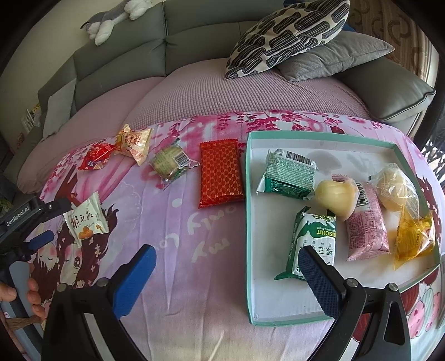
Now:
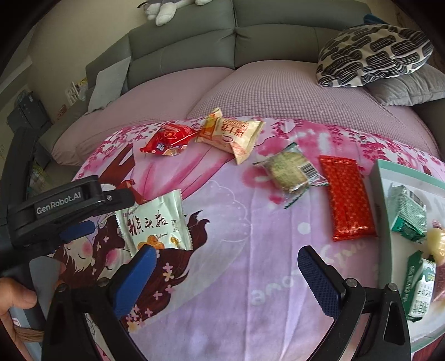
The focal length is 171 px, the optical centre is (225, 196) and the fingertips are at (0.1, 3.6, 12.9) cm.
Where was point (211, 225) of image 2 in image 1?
[119, 212]
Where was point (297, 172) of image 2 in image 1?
[171, 162]
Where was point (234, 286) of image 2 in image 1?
[131, 251]
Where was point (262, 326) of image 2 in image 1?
[149, 280]
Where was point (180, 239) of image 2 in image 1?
[102, 226]
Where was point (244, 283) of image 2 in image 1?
[136, 248]
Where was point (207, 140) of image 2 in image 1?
[120, 151]
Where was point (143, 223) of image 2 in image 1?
[79, 219]
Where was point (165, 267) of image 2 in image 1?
[96, 247]
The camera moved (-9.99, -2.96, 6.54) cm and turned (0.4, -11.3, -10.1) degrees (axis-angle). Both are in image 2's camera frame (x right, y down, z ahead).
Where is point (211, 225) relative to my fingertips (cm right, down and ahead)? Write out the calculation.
Same point in image 1: (119, 212)
Lens distortion: too large to triangulate
Depth by eye: about 18.3 cm
Right of the camera = (x - centre x) * depth / focal length = (211 - 225) * 18.3 / 171 = -1.5 cm
Down from the camera = (y - centre y) * depth / focal length = (225 - 196) * 18.3 / 171 = 3.1 cm
Offset = (right, down, depth) - fingertips = (-1.5, 3.1, 18.3) - (0.1, 3.6, 12.9) = (-1.6, -0.5, 5.4) cm
Would closing now pinch that exact spot? no
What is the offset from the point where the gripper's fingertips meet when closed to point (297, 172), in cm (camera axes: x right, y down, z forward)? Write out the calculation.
Same point in image 1: (171, 162)
Lens distortion: too large to triangulate
Depth by eye: about 17.7 cm
Right of the camera: about 7.9 cm
Down from the camera: about -2.6 cm
Offset = (right, down, depth) - fingertips = (7.9, -2.6, 17.7) - (0.1, 3.6, 12.9) = (7.8, -6.2, 4.8) cm
Would closing now pinch that exact spot? no
